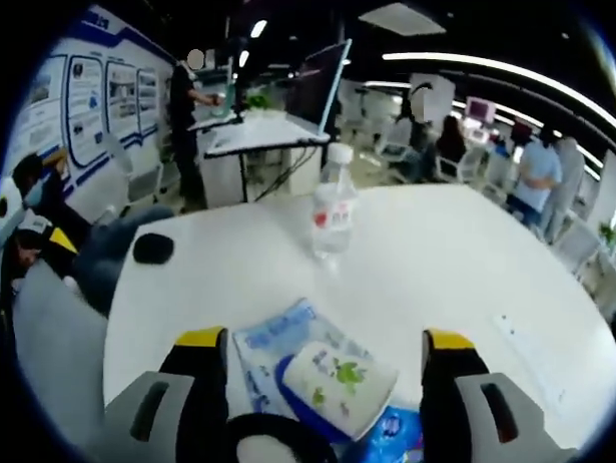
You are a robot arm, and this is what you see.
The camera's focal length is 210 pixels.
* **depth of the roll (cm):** 12.5
